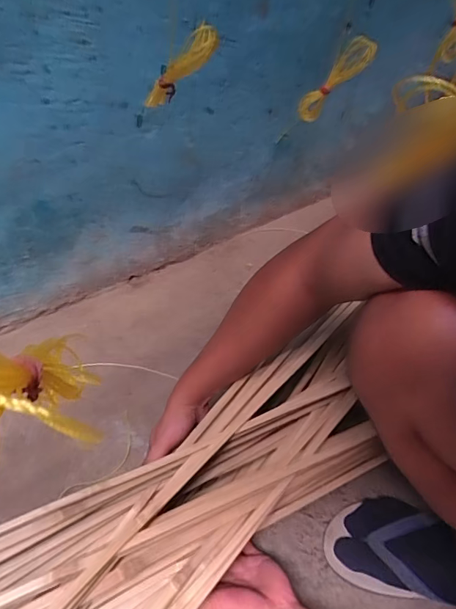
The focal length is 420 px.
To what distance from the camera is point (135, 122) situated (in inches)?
23.93

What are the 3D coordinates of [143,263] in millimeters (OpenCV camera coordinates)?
(-167, -82, 832)

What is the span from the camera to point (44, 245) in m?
0.671

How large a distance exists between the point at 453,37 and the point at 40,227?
1.951 feet

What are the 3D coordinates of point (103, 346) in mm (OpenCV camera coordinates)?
(-220, 74, 744)

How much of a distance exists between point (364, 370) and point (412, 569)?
14.22 inches

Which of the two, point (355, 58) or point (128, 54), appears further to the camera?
point (128, 54)

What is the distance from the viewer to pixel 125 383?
70.9cm

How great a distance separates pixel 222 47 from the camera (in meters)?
0.609

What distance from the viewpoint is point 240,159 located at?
2.630 feet

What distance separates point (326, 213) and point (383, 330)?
790 mm

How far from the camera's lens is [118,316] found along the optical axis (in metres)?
0.795

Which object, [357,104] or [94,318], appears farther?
[357,104]

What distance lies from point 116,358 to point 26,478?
0.737 feet

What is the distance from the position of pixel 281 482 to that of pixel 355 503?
8.45 inches

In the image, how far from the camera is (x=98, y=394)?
693mm

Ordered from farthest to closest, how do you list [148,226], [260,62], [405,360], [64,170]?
[148,226], [260,62], [64,170], [405,360]

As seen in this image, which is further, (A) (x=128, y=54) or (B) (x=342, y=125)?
(B) (x=342, y=125)

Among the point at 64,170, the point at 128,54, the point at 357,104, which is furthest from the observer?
the point at 357,104

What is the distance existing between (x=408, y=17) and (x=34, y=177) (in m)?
0.748

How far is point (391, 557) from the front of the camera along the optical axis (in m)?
0.537

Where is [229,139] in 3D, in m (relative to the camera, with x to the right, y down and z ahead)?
(0.002, -0.293, 0.747)

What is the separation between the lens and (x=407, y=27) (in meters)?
0.822
